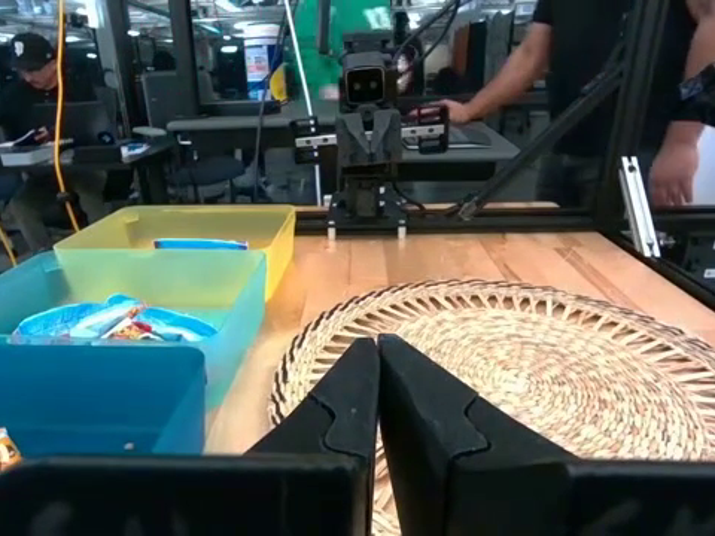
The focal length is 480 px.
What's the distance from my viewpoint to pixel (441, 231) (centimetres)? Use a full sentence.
The distance from the camera to pixel (441, 231) is 76.8 cm.

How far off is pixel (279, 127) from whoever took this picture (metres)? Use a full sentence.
The distance between the lens and pixel (279, 127) is 1.039 m.

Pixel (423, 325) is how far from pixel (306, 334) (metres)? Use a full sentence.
Between pixel (306, 334) and pixel (423, 325), the distance is 0.116 m.

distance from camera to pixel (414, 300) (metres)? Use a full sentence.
Seen from the camera, pixel (414, 300) lies at a depth of 0.523 m.

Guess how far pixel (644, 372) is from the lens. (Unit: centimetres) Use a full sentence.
Pixel (644, 372) lies at roughly 40.1 cm from the camera.

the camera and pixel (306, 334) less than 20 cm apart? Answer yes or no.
no

